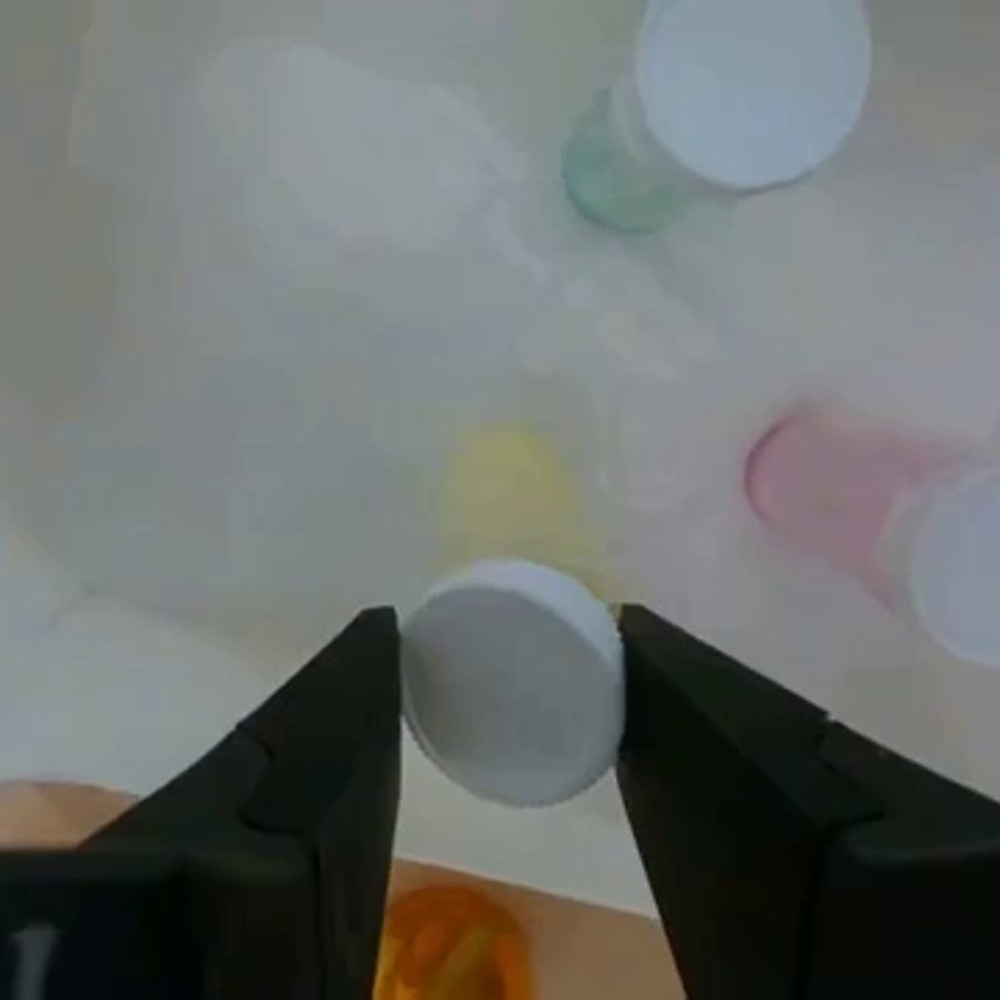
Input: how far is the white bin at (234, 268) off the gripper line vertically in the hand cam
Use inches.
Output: up: 1.5 in
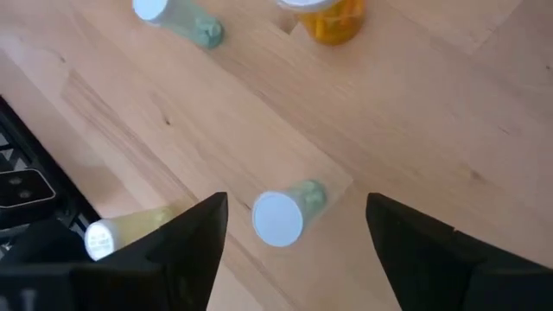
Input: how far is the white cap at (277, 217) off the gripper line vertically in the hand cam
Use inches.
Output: down: 0.8 in
